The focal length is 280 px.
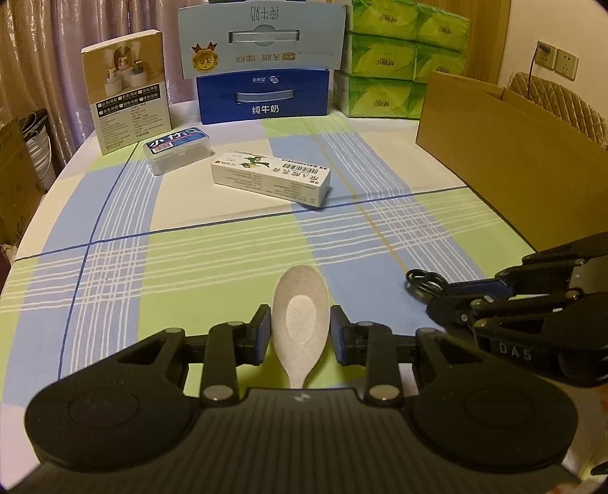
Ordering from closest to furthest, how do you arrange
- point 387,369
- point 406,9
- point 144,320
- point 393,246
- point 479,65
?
1. point 387,369
2. point 144,320
3. point 393,246
4. point 406,9
5. point 479,65

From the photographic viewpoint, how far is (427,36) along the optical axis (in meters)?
0.394

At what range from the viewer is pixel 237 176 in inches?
11.61

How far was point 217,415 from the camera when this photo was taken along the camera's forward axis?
0.052 m

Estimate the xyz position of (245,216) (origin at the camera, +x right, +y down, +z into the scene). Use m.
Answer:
(-0.055, -0.026, 0.276)

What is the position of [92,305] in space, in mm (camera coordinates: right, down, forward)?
(-175, 53, 186)

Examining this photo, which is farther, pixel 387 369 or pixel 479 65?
pixel 479 65

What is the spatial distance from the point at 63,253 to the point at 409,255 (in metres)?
0.352

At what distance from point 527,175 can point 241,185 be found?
32.8cm

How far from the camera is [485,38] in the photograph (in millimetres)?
618

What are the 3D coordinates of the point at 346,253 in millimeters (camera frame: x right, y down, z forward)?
(39, 9, 245)

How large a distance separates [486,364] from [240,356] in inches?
3.47

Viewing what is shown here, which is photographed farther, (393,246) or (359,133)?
(359,133)

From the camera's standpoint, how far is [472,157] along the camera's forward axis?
12.55 inches

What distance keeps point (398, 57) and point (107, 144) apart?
534 millimetres

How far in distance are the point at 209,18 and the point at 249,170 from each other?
0.287m

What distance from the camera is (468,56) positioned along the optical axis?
0.661m

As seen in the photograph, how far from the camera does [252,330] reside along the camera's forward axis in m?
0.113

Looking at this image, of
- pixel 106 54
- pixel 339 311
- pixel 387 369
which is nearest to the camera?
pixel 387 369

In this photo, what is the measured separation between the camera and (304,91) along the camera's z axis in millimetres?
451

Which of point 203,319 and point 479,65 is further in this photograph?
point 479,65

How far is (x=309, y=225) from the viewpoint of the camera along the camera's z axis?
0.884 ft

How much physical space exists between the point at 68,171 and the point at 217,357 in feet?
1.550
